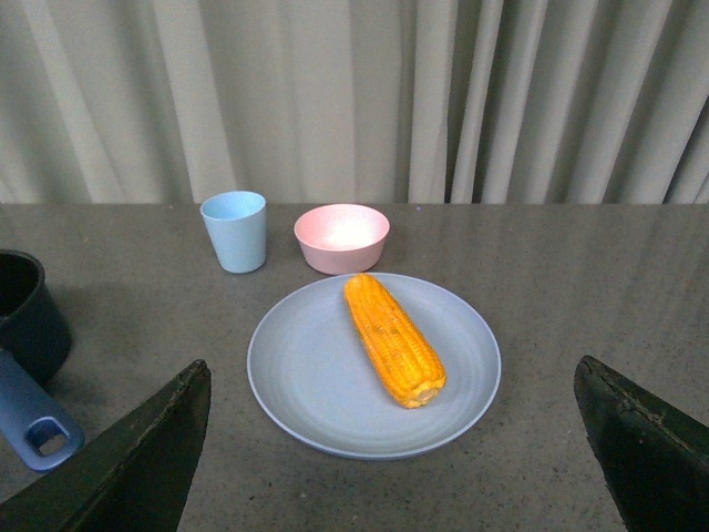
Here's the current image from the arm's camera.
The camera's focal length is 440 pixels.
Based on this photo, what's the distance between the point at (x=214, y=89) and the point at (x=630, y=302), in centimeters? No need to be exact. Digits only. 60
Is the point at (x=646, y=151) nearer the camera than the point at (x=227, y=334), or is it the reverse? point at (x=227, y=334)
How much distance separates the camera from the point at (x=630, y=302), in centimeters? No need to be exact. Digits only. 50
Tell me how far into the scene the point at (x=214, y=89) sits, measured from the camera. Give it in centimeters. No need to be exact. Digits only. 62
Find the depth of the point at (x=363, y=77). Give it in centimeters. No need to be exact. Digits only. 60
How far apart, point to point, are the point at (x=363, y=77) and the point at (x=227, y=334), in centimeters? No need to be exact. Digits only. 39
